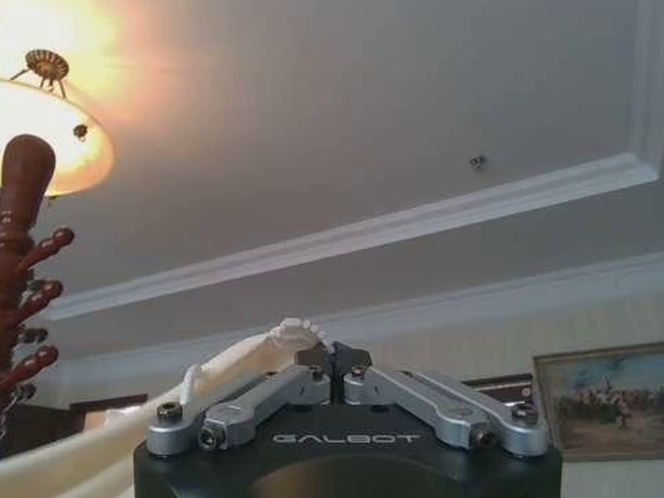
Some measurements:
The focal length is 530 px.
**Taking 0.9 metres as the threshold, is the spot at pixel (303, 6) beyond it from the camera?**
yes

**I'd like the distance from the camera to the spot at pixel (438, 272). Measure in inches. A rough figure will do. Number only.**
133

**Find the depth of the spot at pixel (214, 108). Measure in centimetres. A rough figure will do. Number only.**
212

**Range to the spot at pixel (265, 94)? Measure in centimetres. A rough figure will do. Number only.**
206

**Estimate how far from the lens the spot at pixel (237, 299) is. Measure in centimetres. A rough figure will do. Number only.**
366

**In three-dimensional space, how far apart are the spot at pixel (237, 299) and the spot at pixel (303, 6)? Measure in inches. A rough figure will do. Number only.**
92

